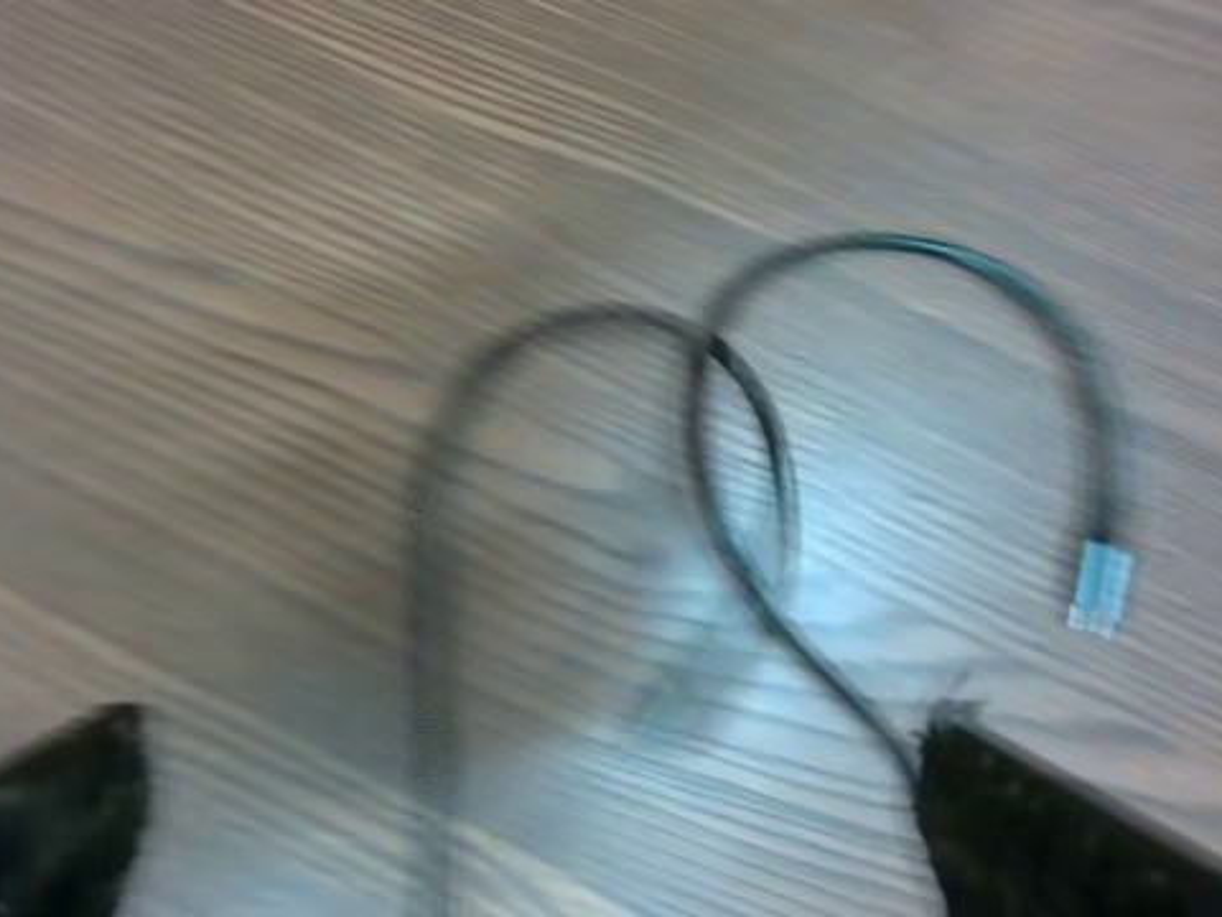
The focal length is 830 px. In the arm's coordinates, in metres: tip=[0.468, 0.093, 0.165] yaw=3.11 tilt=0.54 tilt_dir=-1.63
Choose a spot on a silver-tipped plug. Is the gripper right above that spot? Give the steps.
Silver-tipped plug: pixel (1108, 564)
Going straight down, the gripper lands at: (528, 607)
Gap right in the picture ≈ 0.187 m
Gap up in the picture ≈ 0.016 m
Picture right, in the arm's axes = (cos(yaw), sin(yaw)) = (cos(3.11), sin(3.11)) = (-1.000, 0.032)
Picture up, in the arm's axes = (-sin(yaw), cos(yaw)) = (-0.032, -1.000)
Move = gap right × picture right + gap up × picture up = 0.187 × (-1.000, 0.032) + 0.016 × (-0.032, -1.000) = (-0.188, -0.010) m
Goal = tip + move = (0.468, 0.093) + (-0.188, -0.010) = (0.280, 0.083) m
Length of the move = √((-0.188)² + (-0.010)²) = 0.188 m
Lined up (within 0.02 m)? 0.188 ≥ 0.02, so no
